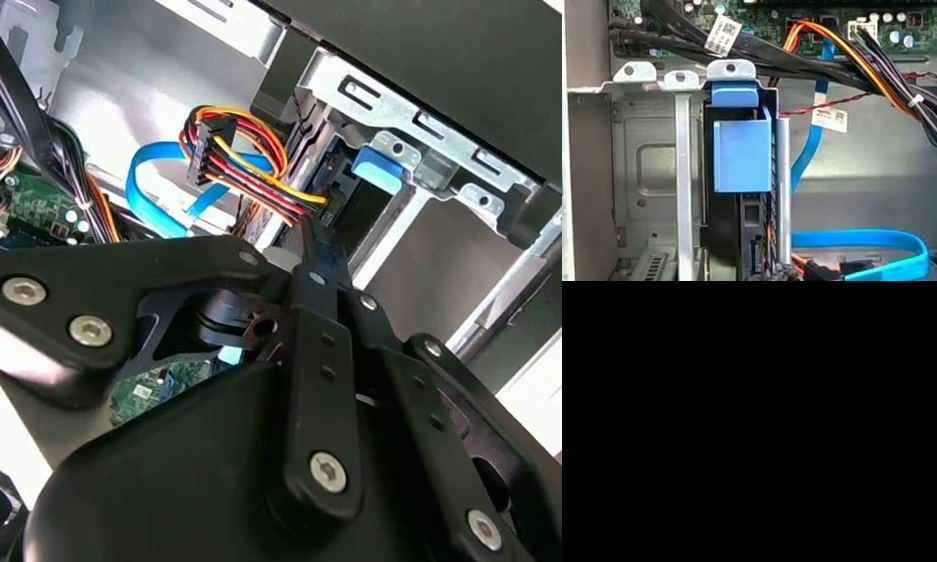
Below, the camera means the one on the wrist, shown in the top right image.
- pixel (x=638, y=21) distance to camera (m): 0.281
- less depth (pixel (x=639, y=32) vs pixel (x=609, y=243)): pixel (x=639, y=32)
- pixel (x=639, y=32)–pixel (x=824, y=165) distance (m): 0.160
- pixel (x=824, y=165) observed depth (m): 0.329
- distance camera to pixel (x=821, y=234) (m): 0.218
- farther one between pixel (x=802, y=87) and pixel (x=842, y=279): pixel (x=802, y=87)
